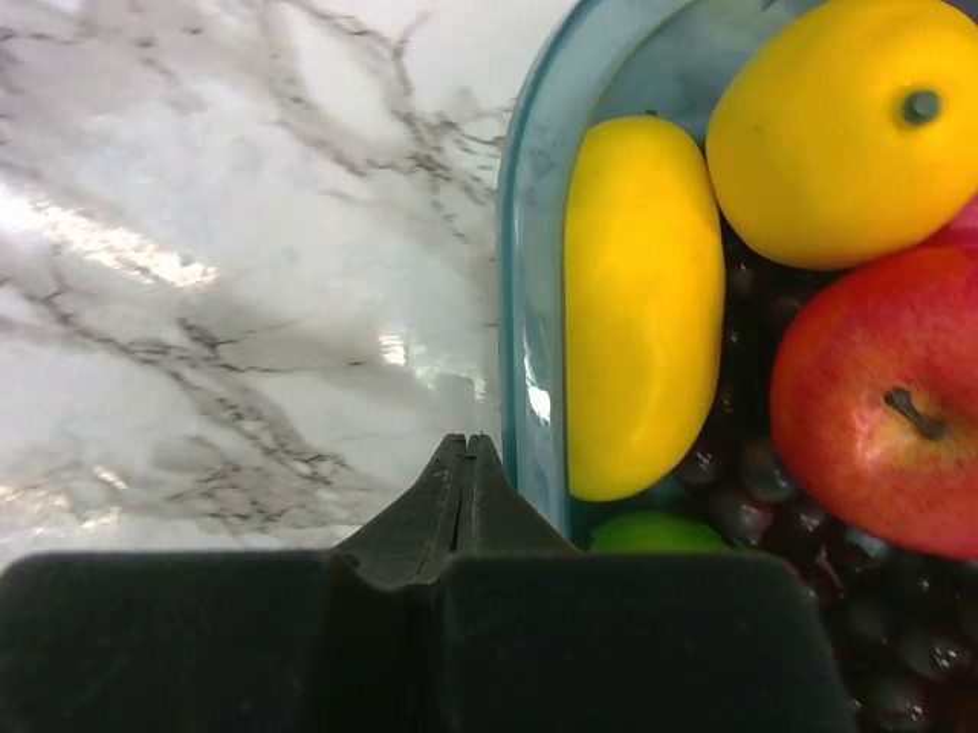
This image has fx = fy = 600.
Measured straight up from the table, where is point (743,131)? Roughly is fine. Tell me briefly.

Its height is 7 centimeters.

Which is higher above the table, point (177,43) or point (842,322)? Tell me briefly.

It's point (842,322).

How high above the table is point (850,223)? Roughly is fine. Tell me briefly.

Its height is 8 centimeters.

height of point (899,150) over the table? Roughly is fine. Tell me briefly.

Its height is 10 centimeters.

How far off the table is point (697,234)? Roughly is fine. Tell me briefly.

Its height is 6 centimeters.

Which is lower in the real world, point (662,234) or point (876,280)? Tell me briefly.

Point (662,234) is lower.

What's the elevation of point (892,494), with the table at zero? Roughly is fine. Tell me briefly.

Its height is 10 centimeters.

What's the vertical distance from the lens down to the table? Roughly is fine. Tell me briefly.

It's 21 centimeters up.

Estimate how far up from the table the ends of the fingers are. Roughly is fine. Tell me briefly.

I'd estimate 6 centimeters.

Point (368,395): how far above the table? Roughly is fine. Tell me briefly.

Its height is 0 centimeters.

